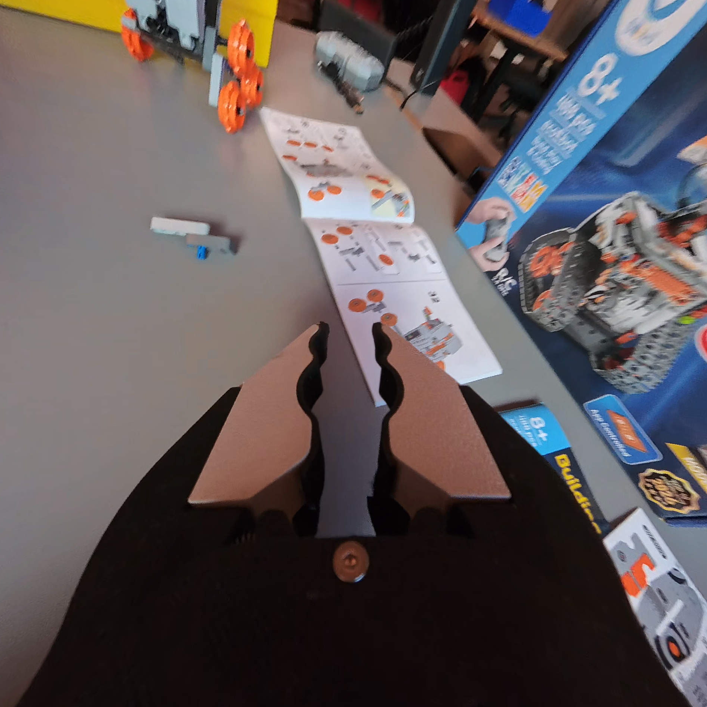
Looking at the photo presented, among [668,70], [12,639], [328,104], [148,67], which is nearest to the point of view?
[12,639]

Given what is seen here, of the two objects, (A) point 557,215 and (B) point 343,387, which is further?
(A) point 557,215

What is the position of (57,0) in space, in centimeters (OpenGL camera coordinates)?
(-28.9, 34.5, -29.4)

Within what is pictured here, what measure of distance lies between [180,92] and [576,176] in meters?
0.386

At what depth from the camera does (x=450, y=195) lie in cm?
38.9

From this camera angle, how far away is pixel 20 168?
206 mm

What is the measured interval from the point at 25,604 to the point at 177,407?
85 mm

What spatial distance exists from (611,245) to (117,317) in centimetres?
33.5

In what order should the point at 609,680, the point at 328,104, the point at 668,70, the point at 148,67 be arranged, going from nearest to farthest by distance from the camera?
the point at 609,680
the point at 668,70
the point at 148,67
the point at 328,104

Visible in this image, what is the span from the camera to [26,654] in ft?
0.352

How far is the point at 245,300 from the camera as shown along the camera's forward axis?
0.210 meters

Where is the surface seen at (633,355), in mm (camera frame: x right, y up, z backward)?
(206, -1, -220)

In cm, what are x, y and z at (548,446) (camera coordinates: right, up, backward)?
(14.4, -6.8, -22.2)

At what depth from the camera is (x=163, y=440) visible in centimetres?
15.3

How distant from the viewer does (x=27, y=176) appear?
0.205 m

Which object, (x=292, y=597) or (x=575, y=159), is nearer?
(x=292, y=597)

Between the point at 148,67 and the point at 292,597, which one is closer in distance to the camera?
the point at 292,597

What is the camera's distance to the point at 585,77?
0.216 metres

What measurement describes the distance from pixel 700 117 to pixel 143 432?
0.354 meters

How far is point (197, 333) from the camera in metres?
0.188

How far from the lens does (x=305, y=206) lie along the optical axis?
0.272 meters

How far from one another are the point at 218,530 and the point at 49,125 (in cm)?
34.5

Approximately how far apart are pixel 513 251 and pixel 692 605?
0.939 feet
